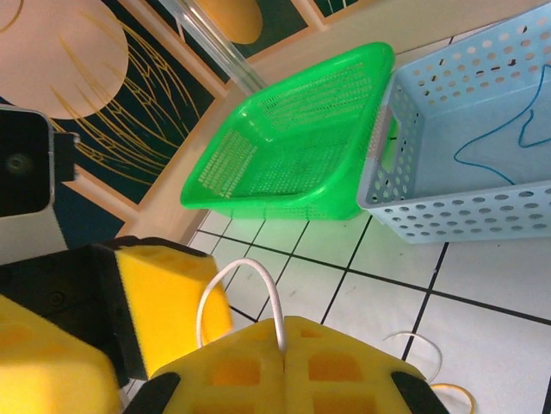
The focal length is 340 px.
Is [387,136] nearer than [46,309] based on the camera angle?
No

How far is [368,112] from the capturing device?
375 mm

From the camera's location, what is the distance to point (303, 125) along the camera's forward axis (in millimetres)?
629

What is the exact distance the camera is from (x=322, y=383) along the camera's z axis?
0.060 metres

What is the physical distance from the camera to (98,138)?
66.3 centimetres

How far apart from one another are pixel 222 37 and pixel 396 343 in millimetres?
726

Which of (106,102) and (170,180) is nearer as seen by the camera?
(106,102)

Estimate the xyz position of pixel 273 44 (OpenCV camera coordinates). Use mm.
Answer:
(-4, -351, 716)

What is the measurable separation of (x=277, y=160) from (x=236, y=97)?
0.286 metres

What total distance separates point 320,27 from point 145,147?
421 millimetres

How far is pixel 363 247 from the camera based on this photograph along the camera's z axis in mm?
396

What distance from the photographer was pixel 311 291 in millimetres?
411

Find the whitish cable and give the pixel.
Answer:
(275,310)

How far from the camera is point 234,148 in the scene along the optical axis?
0.679 m

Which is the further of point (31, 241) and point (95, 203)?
point (95, 203)

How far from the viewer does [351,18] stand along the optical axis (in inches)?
22.49

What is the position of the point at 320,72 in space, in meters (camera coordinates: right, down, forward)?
(0.071, -0.214, 0.527)

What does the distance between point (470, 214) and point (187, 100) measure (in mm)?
656
